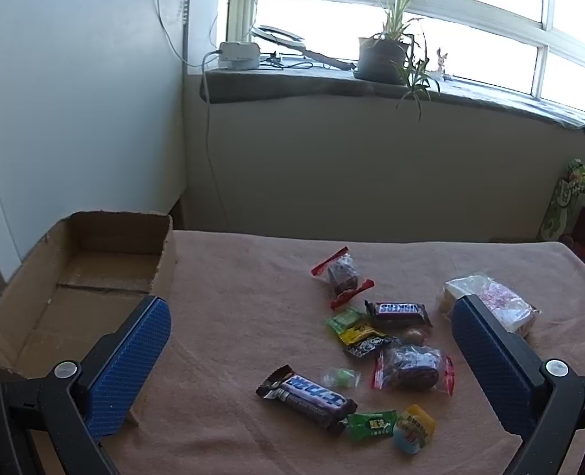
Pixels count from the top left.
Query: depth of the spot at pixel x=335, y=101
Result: roughly 75.8 cm
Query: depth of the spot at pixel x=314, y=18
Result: roughly 125.2 cm
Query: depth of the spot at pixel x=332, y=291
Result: roughly 39.9 cm
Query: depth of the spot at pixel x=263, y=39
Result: roughly 107.1 cm
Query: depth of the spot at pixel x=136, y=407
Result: roughly 23.5 cm
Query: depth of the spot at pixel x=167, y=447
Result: roughly 21.8 cm
